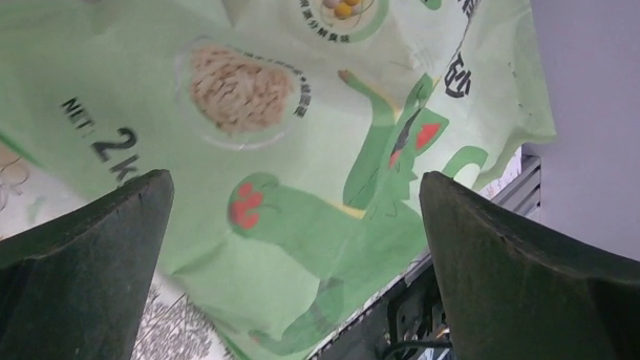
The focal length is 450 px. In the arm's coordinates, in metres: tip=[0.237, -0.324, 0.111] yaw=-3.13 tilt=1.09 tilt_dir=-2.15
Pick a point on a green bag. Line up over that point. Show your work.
Green bag: pixel (293, 68)
Where the gripper would land: (205, 164)
Offset right in the picture: about 0.030 m
Offset up in the picture: about 0.040 m
Picture right, in the arm's axes = (cos(yaw), sin(yaw)) = (cos(-3.13), sin(-3.13)) = (-1.000, -0.012)
Picture up, in the arm's axes = (-sin(yaw), cos(yaw)) = (0.012, -1.000)
Move = offset right * picture right + offset up * picture up = 0.030 * (-1.000, -0.012) + 0.040 * (0.012, -1.000) = (-0.030, -0.040) m
Goal = tip + move = (0.237, -0.324) + (-0.030, -0.040) = (0.207, -0.364) m
Length of the move = sqrt((-0.030)^2 + (-0.040)^2) = 0.050 m
Lined up to begin with (within 0.02 m)? 0.050 >= 0.02, so no
